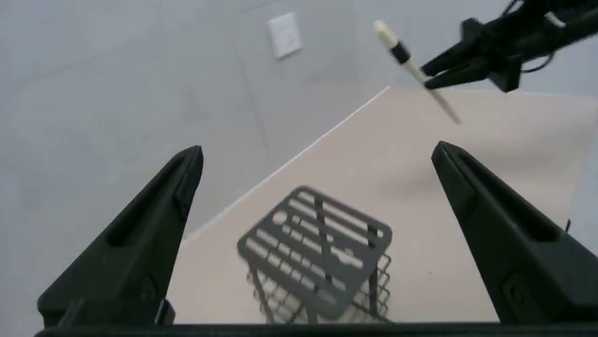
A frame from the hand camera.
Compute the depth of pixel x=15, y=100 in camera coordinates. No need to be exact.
approximately 43 cm

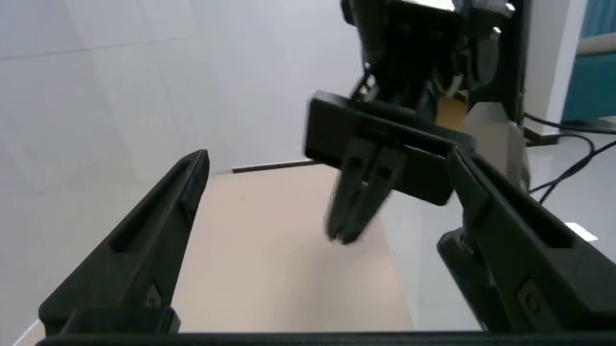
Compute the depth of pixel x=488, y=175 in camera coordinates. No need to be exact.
approximately 11 cm

